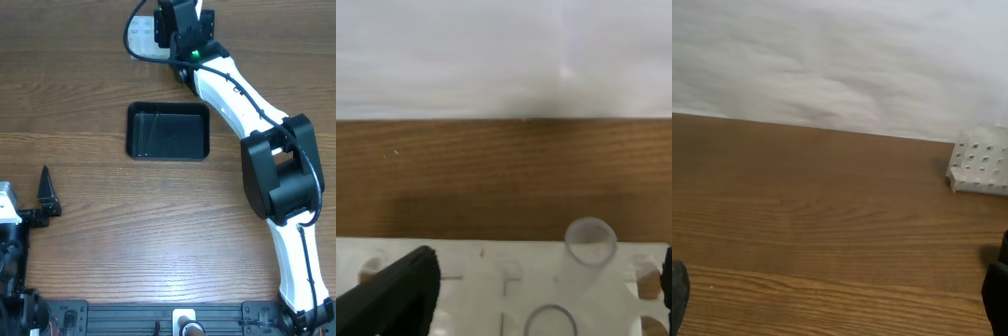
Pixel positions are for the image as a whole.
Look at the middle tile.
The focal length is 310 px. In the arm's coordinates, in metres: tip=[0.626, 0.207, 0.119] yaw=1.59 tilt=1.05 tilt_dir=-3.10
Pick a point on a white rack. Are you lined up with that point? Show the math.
White rack: at (345, 266)
Where the gripper would land, going straight down: (552, 289)
Gap right in the image: about -0.093 m
Gap up in the image: about 0.007 m
Image right, in the arm's axes = (cos(yaw), sin(yaw)) = (cos(1.59), sin(1.59)) = (-0.019, 1.000)
Image up, in the arm's axes = (-sin(yaw), cos(yaw)) = (-1.000, -0.019)
Move = gap right * image right + gap up * image up = -0.093 * (-0.019, 1.000) + 0.007 * (-1.000, -0.019) = (-0.005, -0.093) m
New position = tip + move = (0.626, 0.207) + (-0.005, -0.093) = (0.621, 0.114) m
Distance to move = sqrt((-0.005)^2 + (-0.093)^2) = 0.093 m
Lined up (within 0.02 m)? 0.093 >= 0.02, so no
